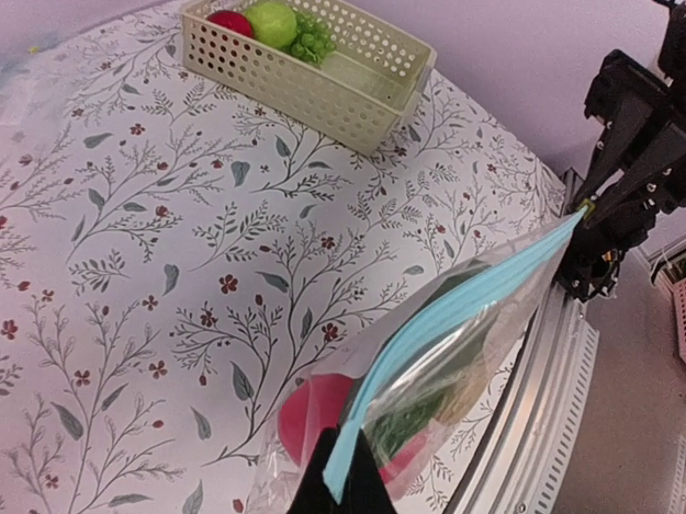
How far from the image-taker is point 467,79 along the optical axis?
64.9cm

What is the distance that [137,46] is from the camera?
393 mm

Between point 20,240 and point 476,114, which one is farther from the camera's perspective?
point 476,114

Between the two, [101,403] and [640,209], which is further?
[640,209]

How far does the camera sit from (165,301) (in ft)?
0.914

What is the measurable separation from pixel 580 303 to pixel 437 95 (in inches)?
15.46

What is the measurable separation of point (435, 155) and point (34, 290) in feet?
1.583

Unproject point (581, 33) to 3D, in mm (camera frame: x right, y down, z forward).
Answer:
(405, -377, 467)

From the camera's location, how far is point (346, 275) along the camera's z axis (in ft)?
1.148

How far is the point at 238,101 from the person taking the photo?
404 mm

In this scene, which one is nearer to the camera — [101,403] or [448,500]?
[101,403]

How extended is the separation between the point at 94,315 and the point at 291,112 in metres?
0.299

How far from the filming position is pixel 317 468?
0.235 ft

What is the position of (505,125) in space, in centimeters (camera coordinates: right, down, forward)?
(32.2, -26.0, 66.4)

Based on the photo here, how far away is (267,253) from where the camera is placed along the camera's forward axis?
0.331m

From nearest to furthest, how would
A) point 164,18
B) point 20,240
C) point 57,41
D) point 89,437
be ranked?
point 89,437 → point 20,240 → point 57,41 → point 164,18

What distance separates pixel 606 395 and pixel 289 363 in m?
0.433

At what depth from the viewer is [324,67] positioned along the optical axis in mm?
486

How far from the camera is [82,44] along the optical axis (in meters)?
0.363

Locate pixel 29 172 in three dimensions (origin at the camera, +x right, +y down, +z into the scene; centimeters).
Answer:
(-31.0, -8.2, 27.3)

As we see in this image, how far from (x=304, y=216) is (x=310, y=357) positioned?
0.138 meters

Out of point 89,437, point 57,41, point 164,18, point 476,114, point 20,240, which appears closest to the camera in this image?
point 89,437

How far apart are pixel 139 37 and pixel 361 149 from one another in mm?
349
